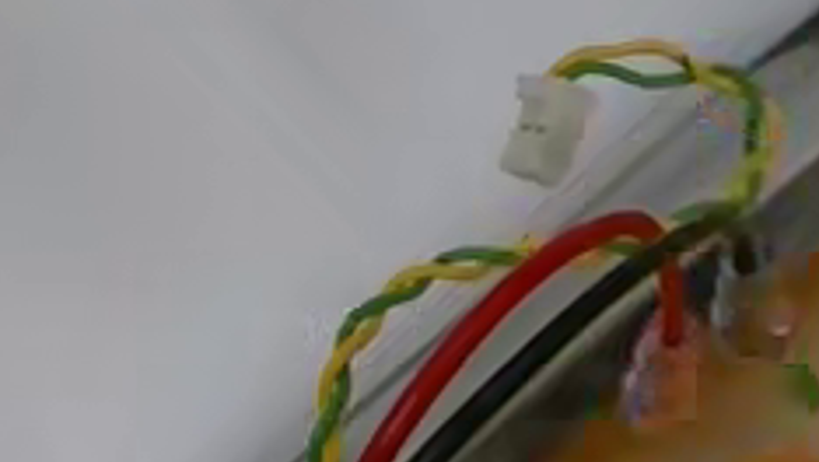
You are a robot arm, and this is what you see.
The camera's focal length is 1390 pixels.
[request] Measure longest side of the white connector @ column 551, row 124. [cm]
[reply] 1.5 cm
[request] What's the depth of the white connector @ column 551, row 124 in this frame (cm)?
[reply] 21.3 cm
